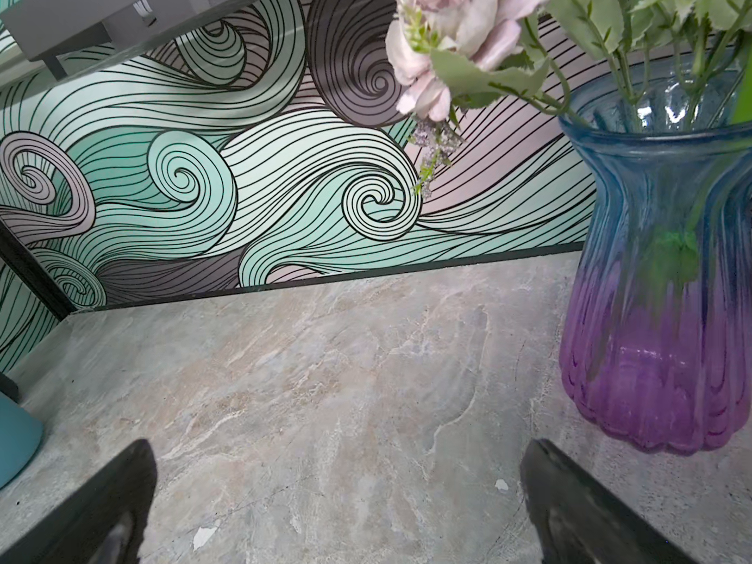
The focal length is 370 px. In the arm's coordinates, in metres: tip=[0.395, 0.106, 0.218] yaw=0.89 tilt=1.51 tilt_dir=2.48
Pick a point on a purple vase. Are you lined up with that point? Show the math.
Purple vase: at (661, 324)
Spot straight below the gripper: below the image
Gap right in the image ≈ 0.168 m
Gap up in the image ≈ 0.113 m
Image right, in the arm's axes = (cos(yaw), sin(yaw)) = (cos(0.89), sin(0.89)) = (0.629, 0.777)
Image up, in the arm's axes = (-sin(yaw), cos(yaw)) = (-0.777, 0.629)
Move = gap right × image right + gap up × image up = 0.168 × (0.629, 0.777) + 0.113 × (-0.777, 0.629) = (0.018, 0.202) m
Target = tip + move = (0.395, 0.106) + (0.018, 0.202) = (0.413, 0.308) m
Distance to move = √(0.018² + 0.202²) = 0.203 m
Lined up (within 0.02 m)? 0.203 ≥ 0.02, so no
